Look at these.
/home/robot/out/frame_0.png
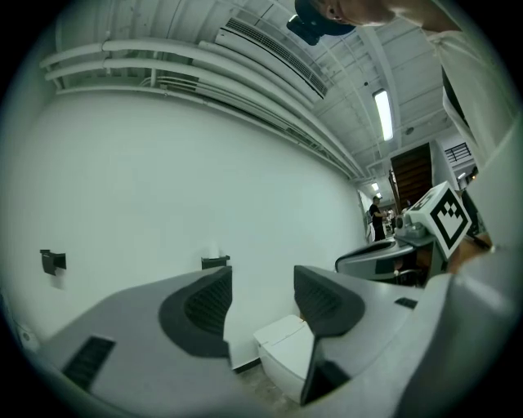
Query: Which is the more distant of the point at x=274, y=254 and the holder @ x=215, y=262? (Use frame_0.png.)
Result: point at x=274, y=254
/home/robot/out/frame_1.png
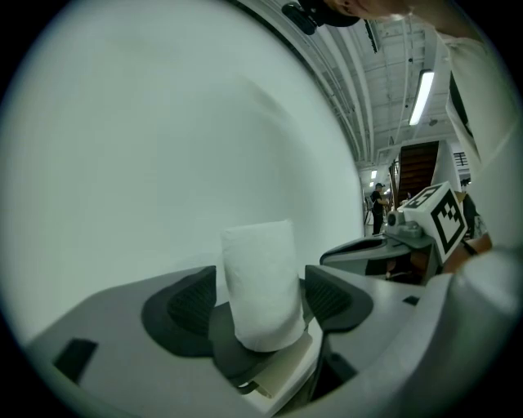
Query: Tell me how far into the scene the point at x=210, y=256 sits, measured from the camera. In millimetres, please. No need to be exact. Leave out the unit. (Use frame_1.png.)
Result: 135
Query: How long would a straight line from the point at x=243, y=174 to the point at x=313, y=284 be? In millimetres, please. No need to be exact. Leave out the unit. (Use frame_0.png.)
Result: 1050
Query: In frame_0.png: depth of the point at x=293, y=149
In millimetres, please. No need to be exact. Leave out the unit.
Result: 1694
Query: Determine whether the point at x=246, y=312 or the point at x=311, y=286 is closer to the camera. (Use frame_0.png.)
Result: point at x=311, y=286
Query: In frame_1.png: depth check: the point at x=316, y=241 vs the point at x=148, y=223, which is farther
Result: point at x=316, y=241
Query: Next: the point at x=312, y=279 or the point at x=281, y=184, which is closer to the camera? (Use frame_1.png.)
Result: point at x=312, y=279
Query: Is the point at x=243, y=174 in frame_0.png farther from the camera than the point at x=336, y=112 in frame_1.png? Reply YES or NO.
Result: NO
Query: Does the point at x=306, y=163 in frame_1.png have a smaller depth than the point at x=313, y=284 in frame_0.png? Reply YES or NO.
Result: NO
